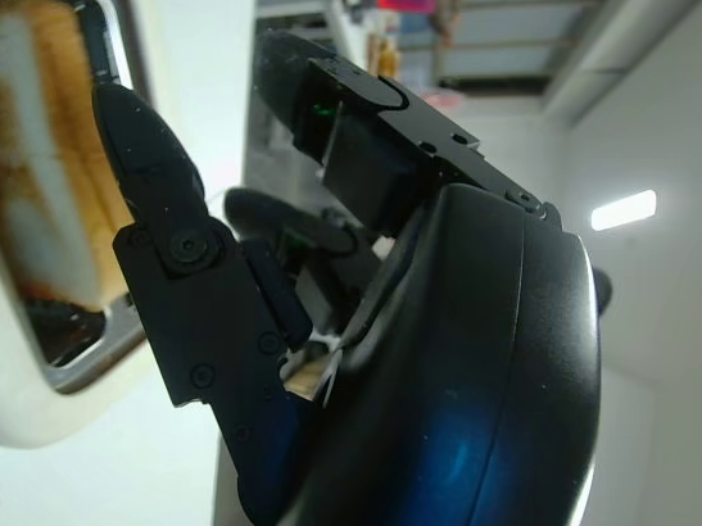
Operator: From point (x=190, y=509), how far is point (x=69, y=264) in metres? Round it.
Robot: Estimated: 0.58 m.
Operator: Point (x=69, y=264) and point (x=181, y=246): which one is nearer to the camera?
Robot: Point (x=181, y=246) is the nearer one.
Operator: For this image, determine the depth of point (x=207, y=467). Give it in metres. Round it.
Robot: Around 0.60 m.
